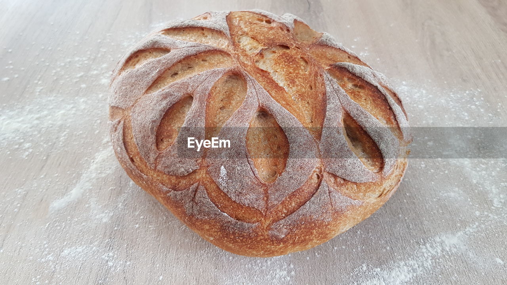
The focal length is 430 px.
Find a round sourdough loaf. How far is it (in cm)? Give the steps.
Pixel: (267, 124)
Opposite edges: (111, 85), (403, 172)
Span in the image = sqrt((403 - 111)**2 + (172 - 85)**2) = 305 px
Real span ~ 24.0 cm
Distance = focal length * real span / span in the image = 430 * 24.0 / 305 = 33.8 cm
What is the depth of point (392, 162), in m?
0.341
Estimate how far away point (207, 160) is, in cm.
32.0
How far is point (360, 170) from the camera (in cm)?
32.3
